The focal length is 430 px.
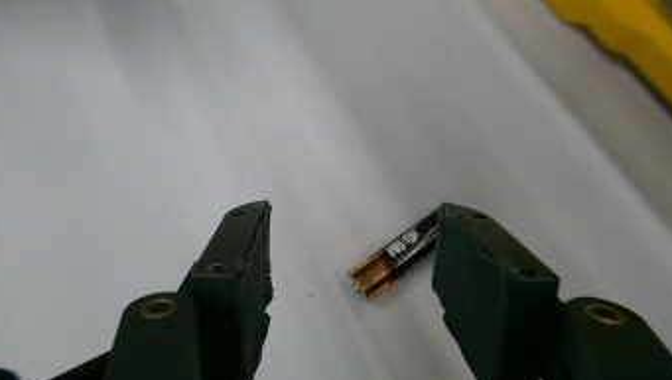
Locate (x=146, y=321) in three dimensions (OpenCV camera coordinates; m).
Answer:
(-0.029, 0.020, 0.063)

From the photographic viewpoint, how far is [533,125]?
0.197 metres

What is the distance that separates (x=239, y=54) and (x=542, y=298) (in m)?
0.190

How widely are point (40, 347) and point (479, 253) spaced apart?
0.579 feet

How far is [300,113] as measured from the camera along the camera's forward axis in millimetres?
203

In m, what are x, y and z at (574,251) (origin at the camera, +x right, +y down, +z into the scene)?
(0.094, 0.024, 0.175)

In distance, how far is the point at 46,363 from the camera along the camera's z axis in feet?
0.531

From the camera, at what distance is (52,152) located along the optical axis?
0.650ft

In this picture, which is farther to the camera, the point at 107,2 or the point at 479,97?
the point at 107,2

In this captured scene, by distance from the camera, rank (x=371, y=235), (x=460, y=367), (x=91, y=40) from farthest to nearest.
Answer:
(x=91, y=40), (x=371, y=235), (x=460, y=367)

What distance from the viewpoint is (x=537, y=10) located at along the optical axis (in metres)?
0.221

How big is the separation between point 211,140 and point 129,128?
0.043 metres

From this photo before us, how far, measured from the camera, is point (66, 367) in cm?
16.1

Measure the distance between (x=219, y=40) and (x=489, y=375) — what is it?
0.666 feet

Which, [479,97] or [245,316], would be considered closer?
[245,316]

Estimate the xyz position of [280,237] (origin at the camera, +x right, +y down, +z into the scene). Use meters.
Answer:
(-0.024, 0.020, 0.180)

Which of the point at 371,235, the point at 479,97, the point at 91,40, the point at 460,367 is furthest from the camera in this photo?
the point at 91,40

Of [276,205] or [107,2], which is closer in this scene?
[276,205]

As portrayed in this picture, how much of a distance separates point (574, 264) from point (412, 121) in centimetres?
8.9

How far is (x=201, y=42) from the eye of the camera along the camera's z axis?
0.222 m

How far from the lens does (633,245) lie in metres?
0.175

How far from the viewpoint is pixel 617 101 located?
200 millimetres
